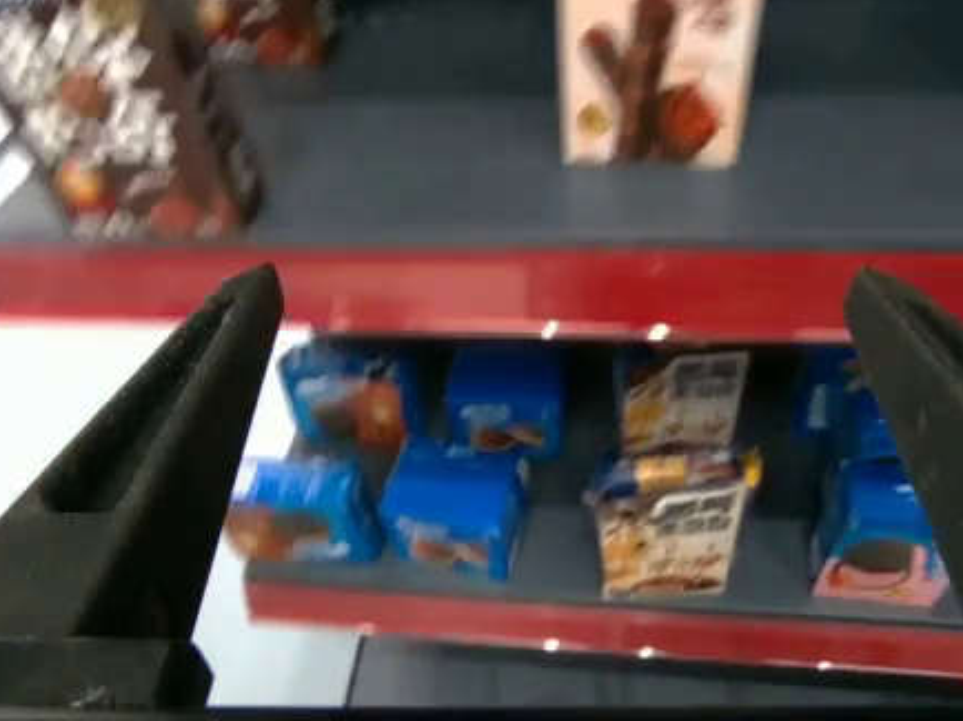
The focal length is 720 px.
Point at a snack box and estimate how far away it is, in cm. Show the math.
Pixel: (502, 400)
Edge pixels: (444, 400), (562, 400)
Apparent span = 562 - 444 = 118 px
True span: about 11.3 cm
Distance from the camera = focal length * true span / apparent span = 720 * 11.3 / 118 = 68.9 cm
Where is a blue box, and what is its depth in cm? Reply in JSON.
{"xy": [300, 518], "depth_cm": 62.6}
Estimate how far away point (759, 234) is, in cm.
32.5
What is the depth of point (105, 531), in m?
0.077
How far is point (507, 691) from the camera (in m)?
0.963
